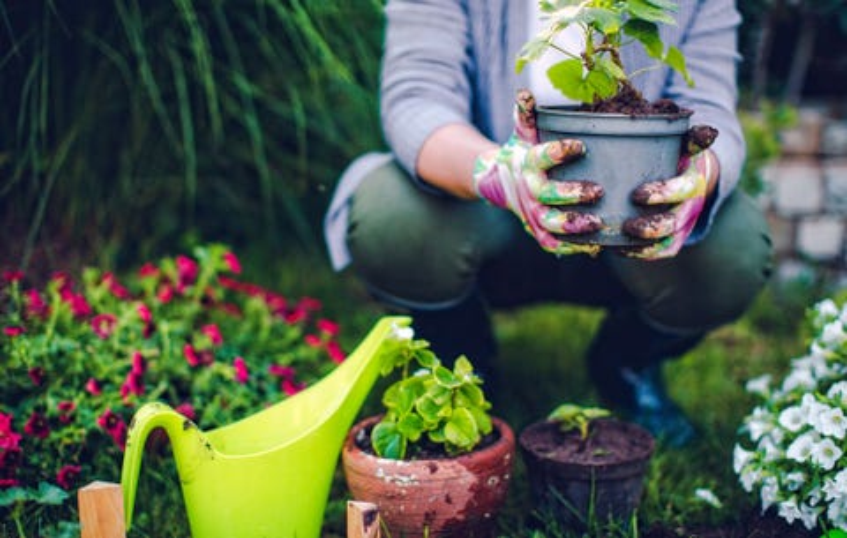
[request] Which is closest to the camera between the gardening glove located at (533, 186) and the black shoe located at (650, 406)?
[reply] the gardening glove
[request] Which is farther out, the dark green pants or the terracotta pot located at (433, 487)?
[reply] the dark green pants
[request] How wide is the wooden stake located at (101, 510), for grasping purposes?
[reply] around 0.04m
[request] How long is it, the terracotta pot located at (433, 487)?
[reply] around 0.16m
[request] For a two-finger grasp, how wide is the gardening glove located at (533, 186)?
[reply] around 0.10m
